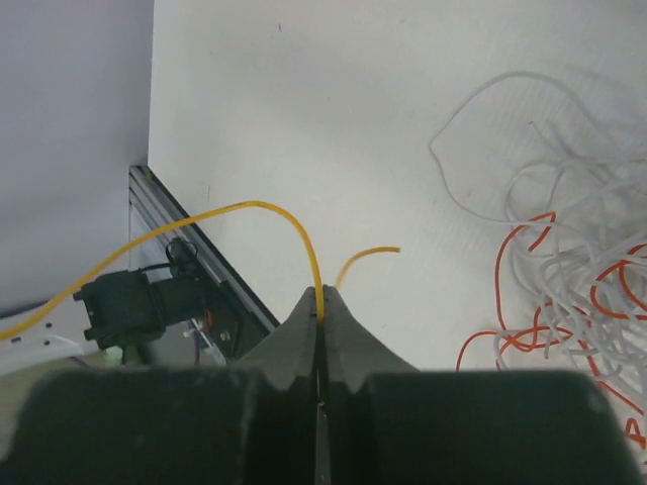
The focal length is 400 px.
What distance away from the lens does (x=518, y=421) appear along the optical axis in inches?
1.22

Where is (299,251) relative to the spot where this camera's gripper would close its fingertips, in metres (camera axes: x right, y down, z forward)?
(-0.023, -0.015, 0.229)

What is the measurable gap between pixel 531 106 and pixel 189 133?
1.408ft

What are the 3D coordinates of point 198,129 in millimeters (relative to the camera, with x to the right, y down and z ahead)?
(-159, -149, 494)

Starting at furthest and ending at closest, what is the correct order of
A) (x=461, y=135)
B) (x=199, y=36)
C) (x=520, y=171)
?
(x=199, y=36) → (x=461, y=135) → (x=520, y=171)

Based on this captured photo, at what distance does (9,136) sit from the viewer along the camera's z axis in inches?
22.32

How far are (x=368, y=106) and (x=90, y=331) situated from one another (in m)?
0.377

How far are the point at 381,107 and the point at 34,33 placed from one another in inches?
20.69

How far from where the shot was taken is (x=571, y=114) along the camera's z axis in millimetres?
194

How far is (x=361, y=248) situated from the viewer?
1.038ft

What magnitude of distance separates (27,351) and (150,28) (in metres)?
0.483

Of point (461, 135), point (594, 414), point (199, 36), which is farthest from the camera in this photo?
point (199, 36)

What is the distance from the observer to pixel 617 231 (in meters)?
0.188

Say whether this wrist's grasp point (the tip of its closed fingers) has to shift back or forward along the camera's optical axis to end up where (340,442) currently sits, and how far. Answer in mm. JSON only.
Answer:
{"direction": "back", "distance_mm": 95}

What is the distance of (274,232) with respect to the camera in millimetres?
405

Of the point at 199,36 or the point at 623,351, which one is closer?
the point at 623,351

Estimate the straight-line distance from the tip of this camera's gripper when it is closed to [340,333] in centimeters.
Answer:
5.3

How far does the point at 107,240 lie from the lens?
29.81 inches

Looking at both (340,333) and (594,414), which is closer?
(594,414)

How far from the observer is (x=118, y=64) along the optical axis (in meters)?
0.602

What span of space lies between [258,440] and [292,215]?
0.342 m

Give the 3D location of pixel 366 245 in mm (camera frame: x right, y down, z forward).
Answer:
(33, -2, 312)

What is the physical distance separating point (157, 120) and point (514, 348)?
57.2 cm

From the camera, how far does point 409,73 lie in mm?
257

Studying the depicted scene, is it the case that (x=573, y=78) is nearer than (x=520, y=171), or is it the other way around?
(x=573, y=78)

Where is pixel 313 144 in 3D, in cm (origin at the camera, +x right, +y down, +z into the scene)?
(-0.9, -8.8, 33.8)

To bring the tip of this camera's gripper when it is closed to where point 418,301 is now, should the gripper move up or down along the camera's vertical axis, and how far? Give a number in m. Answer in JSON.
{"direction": "down", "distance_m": 0.021}
